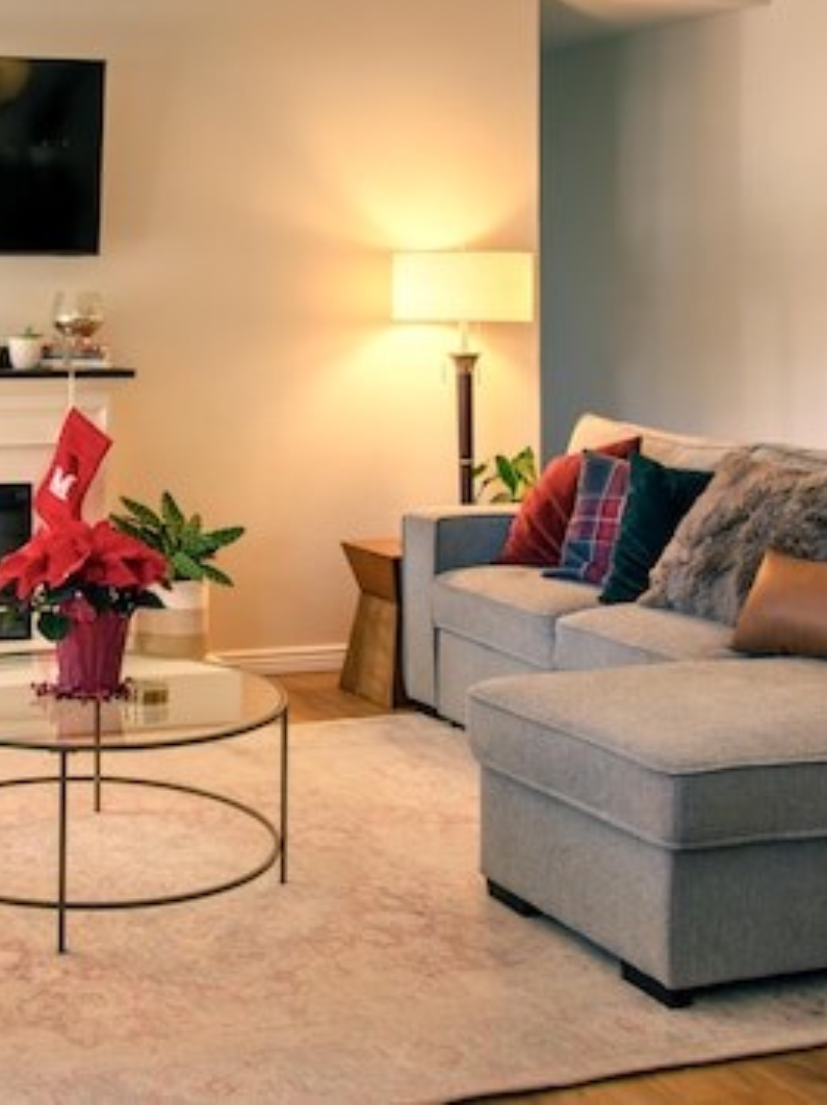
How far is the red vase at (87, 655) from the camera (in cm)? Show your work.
Edge pixels: (92, 610), (92, 699)
True size ≈ 18.4 cm
Size in the image = 699 - 610 = 89 px
Focal length ≈ 1730 px
Distance from the camera = focal length · true size / size in the image = 1730 · 18.4 / 89 = 357.7 cm
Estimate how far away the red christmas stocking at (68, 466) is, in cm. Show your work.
Edge pixels: (88, 416), (46, 525)
True size ≈ 35.7 cm
Size in the image = √((88 - 46)² + (525 - 416)²) = 117 px
Distance from the camera = focal length · true size / size in the image = 1730 · 35.7 / 117 = 527.9 cm
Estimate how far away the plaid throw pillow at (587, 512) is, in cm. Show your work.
Edge pixels: (613, 455), (576, 582)
True size ≈ 37.6 cm
Size in the image = √((613 - 576)² + (582 - 455)²) = 132 px
Distance from the camera = focal length · true size / size in the image = 1730 · 37.6 / 132 = 492.8 cm
